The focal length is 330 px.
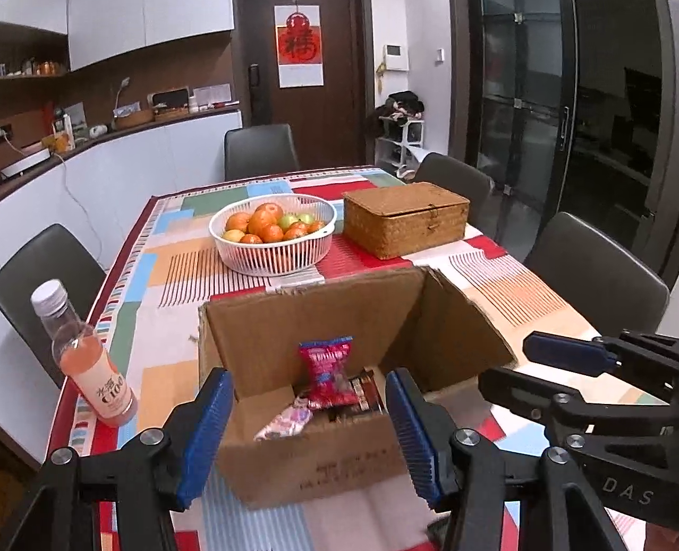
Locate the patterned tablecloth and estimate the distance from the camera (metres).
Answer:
(515, 276), 0.599 metres

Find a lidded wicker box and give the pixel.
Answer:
(406,220)

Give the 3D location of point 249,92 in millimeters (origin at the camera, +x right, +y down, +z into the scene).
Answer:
(-612, -1335, 2032)

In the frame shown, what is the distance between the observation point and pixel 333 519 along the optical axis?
0.25 m

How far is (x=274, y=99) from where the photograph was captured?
2.13m

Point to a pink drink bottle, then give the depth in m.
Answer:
(92, 365), 0.265 m

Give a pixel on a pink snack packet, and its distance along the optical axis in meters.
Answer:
(328, 374), 0.325 meters

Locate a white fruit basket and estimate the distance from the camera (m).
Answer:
(270, 261), 0.567 m

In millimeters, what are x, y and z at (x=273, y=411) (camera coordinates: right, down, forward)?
(-72, 153, 341)

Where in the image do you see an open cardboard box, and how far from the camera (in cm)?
(313, 312), 31.8 cm

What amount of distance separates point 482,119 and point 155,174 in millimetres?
2016

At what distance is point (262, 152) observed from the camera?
5.310 ft

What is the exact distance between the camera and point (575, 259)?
60.5cm

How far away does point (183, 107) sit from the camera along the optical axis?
5.590 feet

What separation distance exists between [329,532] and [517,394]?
23.1 cm

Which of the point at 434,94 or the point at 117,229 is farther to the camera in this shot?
the point at 434,94

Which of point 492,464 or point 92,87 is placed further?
point 92,87

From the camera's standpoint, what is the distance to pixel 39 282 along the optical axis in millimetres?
559

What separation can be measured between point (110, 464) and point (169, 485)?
2.0cm

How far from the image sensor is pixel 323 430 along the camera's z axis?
181 millimetres

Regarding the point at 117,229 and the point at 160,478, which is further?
the point at 117,229

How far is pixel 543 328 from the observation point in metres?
0.47

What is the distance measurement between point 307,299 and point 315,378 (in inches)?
3.42
